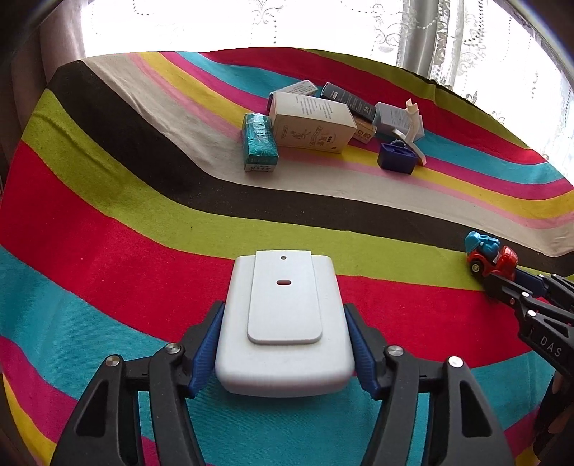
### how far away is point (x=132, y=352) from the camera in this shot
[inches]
3.8 in

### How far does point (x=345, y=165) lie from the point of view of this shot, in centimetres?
23.7 cm

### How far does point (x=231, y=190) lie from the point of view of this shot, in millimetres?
192 mm

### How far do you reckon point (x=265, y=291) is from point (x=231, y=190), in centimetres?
11.9 cm

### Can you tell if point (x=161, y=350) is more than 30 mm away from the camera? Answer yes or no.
yes

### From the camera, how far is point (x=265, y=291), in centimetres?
10.6 cm

